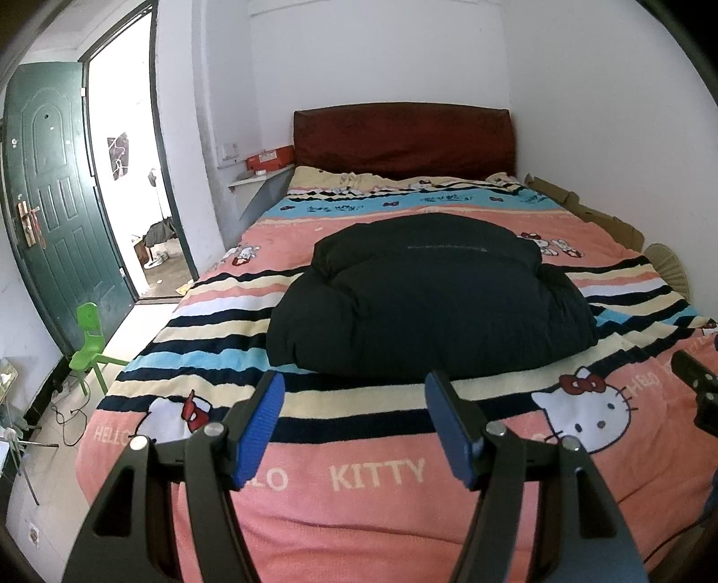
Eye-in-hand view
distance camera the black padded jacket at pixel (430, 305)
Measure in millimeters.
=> 322 mm.
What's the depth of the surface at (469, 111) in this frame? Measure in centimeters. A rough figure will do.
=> 135 cm.
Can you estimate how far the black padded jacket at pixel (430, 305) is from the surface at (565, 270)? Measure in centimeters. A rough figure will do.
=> 58 cm.
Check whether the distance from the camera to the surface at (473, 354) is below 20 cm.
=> No.
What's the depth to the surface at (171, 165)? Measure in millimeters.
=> 1073 mm.
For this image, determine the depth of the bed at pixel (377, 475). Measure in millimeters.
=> 235 mm.
